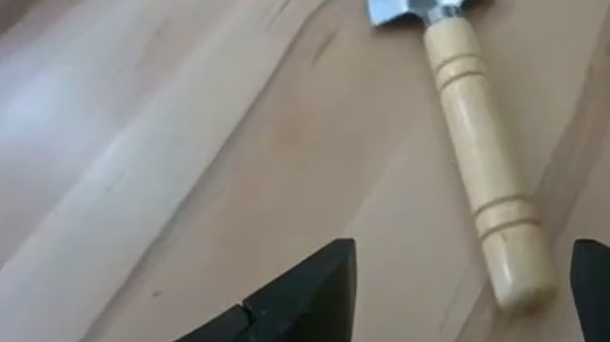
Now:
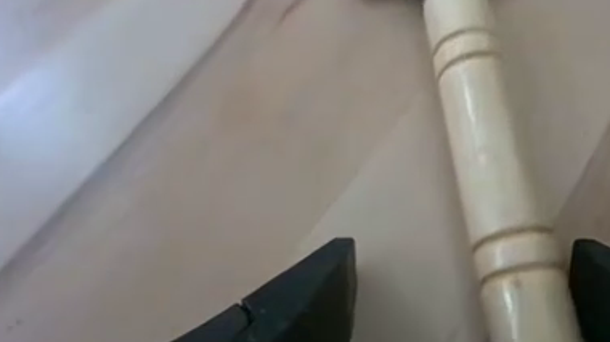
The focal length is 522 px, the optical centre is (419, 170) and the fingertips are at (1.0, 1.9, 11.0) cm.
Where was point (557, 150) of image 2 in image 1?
[533, 141]
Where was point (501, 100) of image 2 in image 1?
[488, 107]
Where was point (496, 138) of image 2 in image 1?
[484, 135]
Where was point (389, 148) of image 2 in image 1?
[405, 155]
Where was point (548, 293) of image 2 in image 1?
[528, 239]
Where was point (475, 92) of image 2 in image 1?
[468, 103]
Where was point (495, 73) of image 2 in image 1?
[481, 87]
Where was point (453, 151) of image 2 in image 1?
[455, 150]
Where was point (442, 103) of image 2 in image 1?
[444, 113]
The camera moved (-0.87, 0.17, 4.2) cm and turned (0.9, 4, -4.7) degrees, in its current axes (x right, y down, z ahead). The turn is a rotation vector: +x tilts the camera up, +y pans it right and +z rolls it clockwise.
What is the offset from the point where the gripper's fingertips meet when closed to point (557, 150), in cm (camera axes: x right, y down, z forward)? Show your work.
Match in image 1: (533, 141)
Lens distortion: small
With the camera's turn undone = (533, 141) rotated by (-0.9, -4, 4.7) degrees = (497, 157)
Parallax in x = 497 - 557 = -60 px
Pixels from centre = 497 - 419 = 78 px
Depth = (focal length * move right - pixels from centre * move ahead) / parallax = (522 * (-0.87) - 78 * 4.2) / (-60) = (-454.14 - 327.6) / (-60) = -781.74 / (-60) = 13.0 cm
Right of the camera = (x - centre x) * depth / focal length = (557 - 419) * 13.0 / 522 = 3.4 cm
Down from the camera = (y - centre y) * depth / focal length = (150 - 170) * 13.0 / 522 = -0.5 cm
Offset = (right, down, depth) - fingertips = (3.4, -0.5, 13.0) - (1.0, 1.9, 11.0) = (2.4, -2.4, 2.0) cm
If I closed now, would that point be between the fingertips? no
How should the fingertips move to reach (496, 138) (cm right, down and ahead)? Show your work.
Match in image 1: (484, 135)
Lens distortion: small
With the camera's turn undone = (484, 135) rotated by (-0.9, -4, 4.7) degrees = (450, 147)
Parallax in x = 450 - 496 = -46 px
Pixels from centre = 450 - 419 = 31 px
Depth = (focal length * move right - pixels from centre * move ahead) / parallax = (522 * (-0.87) - 31 * 4.2) / (-46) = (-454.14 - 130.2) / (-46) = -584.34 / (-46) = 12.7 cm
Right of the camera = (x - centre x) * depth / focal length = (496 - 419) * 12.7 / 522 = 1.9 cm
Down from the camera = (y - centre y) * depth / focal length = (138 - 170) * 12.7 / 522 = -0.8 cm
Offset = (right, down, depth) - fingertips = (1.9, -0.8, 12.7) - (1.0, 1.9, 11.0) = (0.9, -2.7, 1.7) cm
If I closed now, would that point be between the fingertips? no
